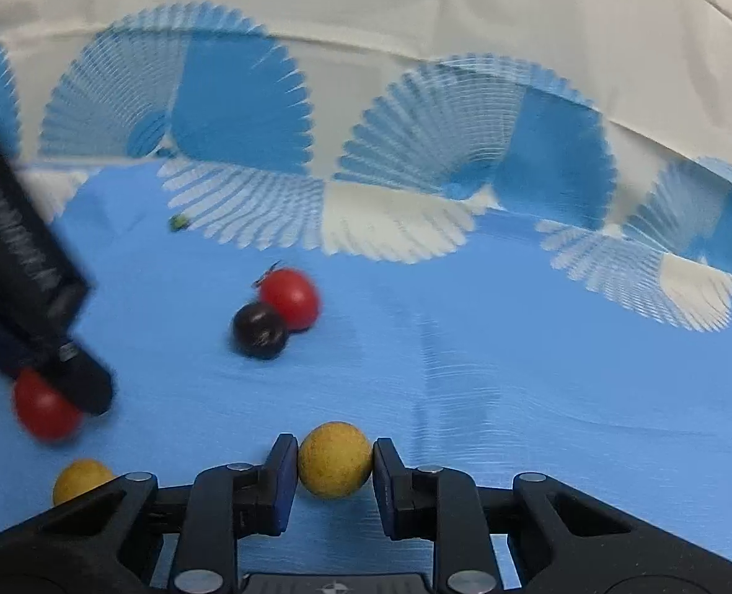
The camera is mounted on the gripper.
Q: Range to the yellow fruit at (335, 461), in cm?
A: 12.5 cm.
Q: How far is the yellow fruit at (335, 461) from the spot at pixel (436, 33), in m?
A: 0.377 m.
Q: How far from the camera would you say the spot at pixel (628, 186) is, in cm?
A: 40.8 cm.
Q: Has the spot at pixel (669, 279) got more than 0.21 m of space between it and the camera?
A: Yep.
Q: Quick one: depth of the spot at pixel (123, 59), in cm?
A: 34.6 cm.
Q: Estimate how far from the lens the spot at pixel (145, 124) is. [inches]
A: 14.6 in.
